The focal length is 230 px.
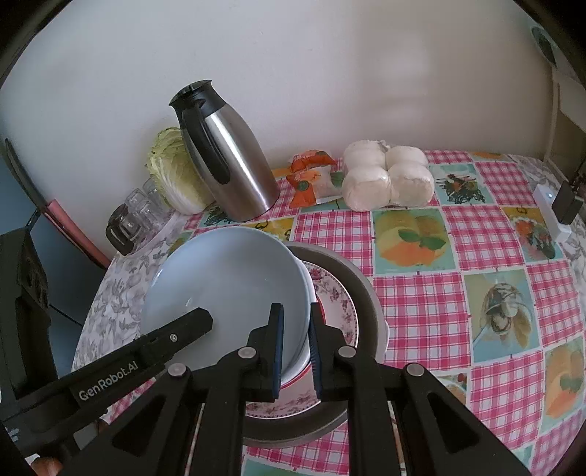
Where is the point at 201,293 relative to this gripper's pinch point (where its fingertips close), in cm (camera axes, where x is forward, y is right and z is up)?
(2.2, -6.6, 0.7)

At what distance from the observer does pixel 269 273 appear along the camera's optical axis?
0.141 meters

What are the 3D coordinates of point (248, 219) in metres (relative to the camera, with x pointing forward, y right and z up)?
(0.427, -0.085, 0.063)

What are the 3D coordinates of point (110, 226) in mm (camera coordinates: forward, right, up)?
(460, -493, 68)

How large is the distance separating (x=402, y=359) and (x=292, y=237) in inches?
9.50

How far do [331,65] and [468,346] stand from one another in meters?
0.510

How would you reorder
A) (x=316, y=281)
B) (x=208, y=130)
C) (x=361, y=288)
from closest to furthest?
(x=361, y=288), (x=316, y=281), (x=208, y=130)

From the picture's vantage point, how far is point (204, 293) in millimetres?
151

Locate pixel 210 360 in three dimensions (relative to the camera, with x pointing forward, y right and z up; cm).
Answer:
(13.1, -5.5, -7.3)

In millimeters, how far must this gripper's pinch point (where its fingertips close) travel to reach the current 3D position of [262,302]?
23

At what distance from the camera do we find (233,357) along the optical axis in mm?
74

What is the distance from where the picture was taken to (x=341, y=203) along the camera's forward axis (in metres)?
0.373

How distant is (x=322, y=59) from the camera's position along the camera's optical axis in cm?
31.7

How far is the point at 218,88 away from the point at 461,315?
0.605 m

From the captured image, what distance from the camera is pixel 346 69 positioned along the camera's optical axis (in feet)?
1.064

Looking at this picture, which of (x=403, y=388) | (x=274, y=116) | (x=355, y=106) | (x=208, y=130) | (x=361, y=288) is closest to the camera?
(x=403, y=388)

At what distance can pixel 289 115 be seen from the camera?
0.432m

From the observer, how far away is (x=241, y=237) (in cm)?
14.2

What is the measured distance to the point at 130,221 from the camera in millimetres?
526

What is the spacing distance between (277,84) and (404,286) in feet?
1.461

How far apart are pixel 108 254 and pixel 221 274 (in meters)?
1.621

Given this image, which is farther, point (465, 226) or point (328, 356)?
point (465, 226)

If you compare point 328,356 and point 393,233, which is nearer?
point 328,356

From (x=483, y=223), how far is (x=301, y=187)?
1.014 feet

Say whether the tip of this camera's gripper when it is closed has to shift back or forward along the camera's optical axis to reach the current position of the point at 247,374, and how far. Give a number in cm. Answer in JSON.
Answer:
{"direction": "back", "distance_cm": 5.9}

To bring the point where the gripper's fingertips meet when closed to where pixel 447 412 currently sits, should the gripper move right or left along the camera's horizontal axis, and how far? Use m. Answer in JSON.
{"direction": "right", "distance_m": 0.047}

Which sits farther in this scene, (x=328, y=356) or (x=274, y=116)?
(x=274, y=116)
